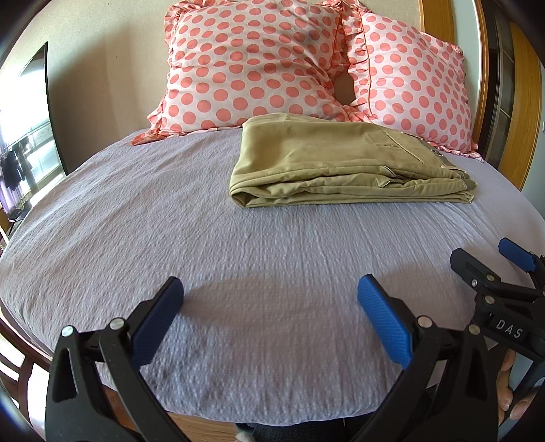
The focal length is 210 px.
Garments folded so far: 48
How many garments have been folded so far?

48 garments

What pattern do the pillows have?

polka dots

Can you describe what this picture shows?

A folded olive-green cloth lies on a bed with a greyish sheet and two spotted pillows, with black gripper fingers with blue pads in the foreground.

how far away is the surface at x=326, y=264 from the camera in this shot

130 mm

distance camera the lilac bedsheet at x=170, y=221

165 mm

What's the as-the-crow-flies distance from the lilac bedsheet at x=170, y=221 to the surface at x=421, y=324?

185 mm

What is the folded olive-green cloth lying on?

the bed

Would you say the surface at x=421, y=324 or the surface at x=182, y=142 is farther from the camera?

the surface at x=182, y=142

